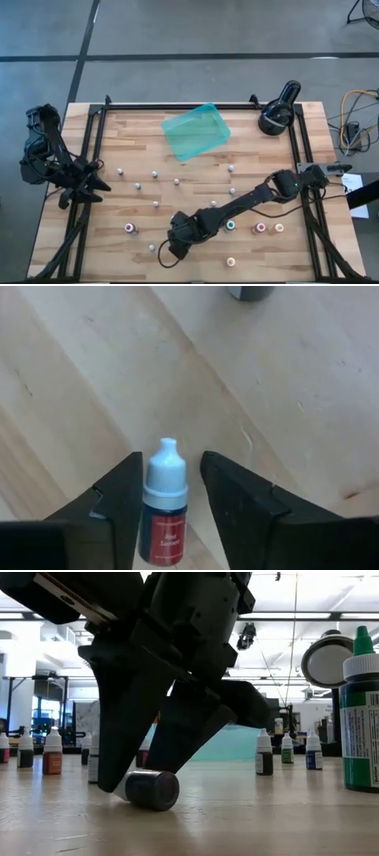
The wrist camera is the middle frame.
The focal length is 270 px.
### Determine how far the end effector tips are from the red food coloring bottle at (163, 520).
2.6 centimetres

